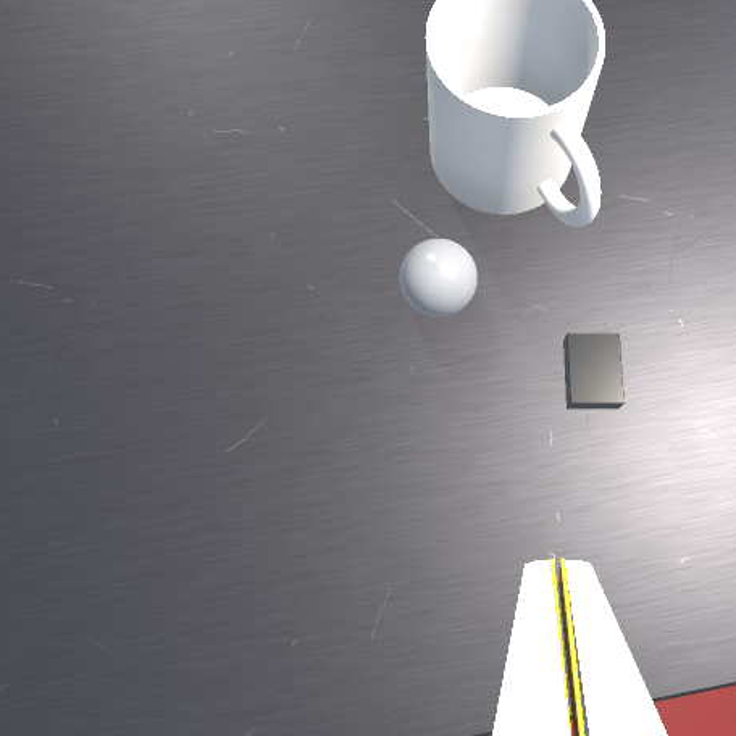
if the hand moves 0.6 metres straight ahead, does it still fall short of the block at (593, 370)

Nope

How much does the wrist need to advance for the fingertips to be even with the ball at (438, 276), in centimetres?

26.1

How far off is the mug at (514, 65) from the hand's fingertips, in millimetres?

368

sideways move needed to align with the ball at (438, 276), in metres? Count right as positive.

-0.033

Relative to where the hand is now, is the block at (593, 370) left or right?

right

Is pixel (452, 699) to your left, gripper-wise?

Yep

